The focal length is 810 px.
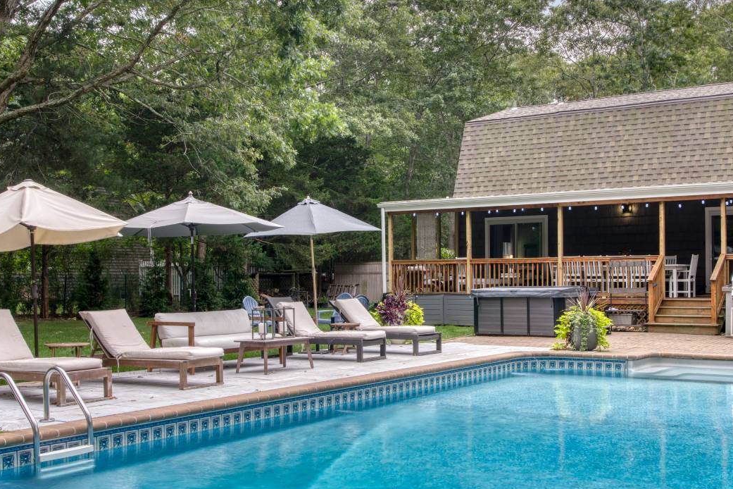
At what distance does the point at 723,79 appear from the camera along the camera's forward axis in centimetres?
3311

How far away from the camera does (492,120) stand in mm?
21765

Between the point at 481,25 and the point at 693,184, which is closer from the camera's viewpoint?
the point at 693,184

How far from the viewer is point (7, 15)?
16357 mm

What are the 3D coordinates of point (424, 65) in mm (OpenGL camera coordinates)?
(2045, 6271, -28116)

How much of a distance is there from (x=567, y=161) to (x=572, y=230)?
6.09 ft

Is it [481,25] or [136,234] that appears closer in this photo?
[136,234]

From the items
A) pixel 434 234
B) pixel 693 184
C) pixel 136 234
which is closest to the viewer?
pixel 136 234

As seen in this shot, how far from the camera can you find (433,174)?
30.0 metres

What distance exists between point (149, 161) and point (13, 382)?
15553mm

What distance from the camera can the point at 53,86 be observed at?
18.1m

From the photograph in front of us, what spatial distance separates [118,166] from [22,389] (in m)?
13.1

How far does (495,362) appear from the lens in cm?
1158

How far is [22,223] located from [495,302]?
31.3 feet

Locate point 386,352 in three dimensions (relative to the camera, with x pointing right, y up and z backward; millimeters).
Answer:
(327, -1655, -12409)

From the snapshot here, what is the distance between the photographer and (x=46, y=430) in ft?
20.8

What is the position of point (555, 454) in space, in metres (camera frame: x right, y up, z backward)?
(1.58, -1.75, -6.69)

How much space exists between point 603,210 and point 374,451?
1426 centimetres

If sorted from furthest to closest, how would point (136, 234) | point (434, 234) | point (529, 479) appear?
point (434, 234) > point (136, 234) > point (529, 479)

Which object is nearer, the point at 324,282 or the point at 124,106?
the point at 124,106

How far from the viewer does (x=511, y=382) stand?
11077 mm

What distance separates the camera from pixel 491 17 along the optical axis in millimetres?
29179

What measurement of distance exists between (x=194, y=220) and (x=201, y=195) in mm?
10404
